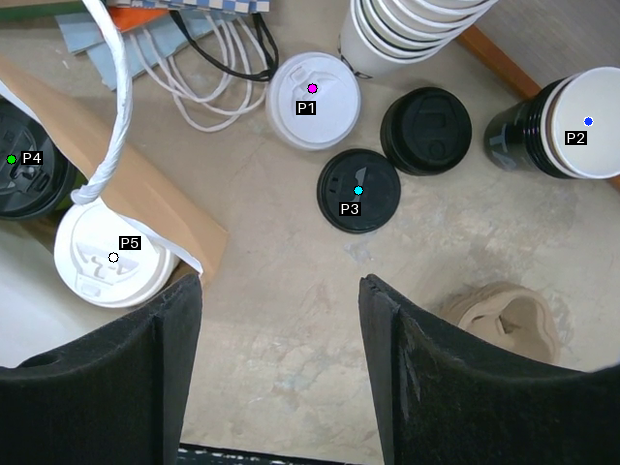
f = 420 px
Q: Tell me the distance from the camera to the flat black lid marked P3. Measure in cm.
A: That's 44.0 cm.
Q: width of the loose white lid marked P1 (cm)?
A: About 8.8 cm, judging by the image.
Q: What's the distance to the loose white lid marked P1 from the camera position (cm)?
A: Estimated at 39.3 cm.
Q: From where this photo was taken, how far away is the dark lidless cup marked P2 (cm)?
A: That's 33.6 cm.
